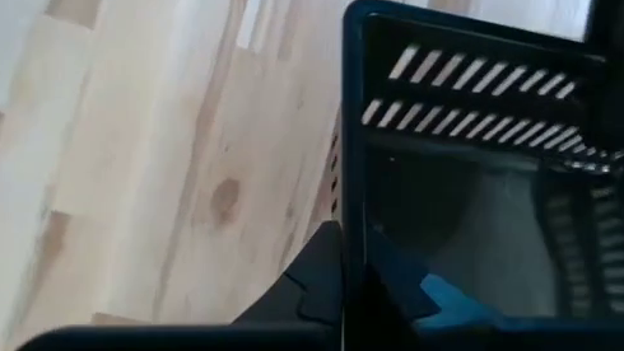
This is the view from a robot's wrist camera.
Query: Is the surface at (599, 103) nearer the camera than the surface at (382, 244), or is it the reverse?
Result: The surface at (382, 244).
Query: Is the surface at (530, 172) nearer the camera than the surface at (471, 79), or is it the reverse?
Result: The surface at (471, 79).
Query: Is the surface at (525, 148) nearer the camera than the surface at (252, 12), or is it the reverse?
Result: The surface at (525, 148).
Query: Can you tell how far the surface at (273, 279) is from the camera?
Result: 31.2 centimetres.
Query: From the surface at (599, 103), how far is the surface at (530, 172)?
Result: 3.7 centimetres.
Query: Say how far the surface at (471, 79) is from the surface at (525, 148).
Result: 5.1 centimetres.
